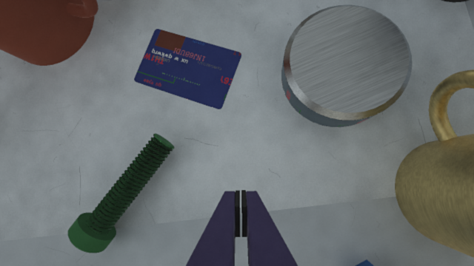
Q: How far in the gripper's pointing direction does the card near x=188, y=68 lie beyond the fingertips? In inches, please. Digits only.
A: 4.2
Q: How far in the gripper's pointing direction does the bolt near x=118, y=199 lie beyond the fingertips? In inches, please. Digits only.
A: 1.9
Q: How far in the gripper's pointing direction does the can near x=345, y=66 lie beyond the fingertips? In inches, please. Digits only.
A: 2.2
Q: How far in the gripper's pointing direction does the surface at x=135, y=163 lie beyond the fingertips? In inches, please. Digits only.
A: 2.2
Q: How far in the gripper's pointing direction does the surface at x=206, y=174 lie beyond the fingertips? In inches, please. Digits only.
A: 2.7
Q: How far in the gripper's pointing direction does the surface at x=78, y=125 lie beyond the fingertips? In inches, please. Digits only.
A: 3.8
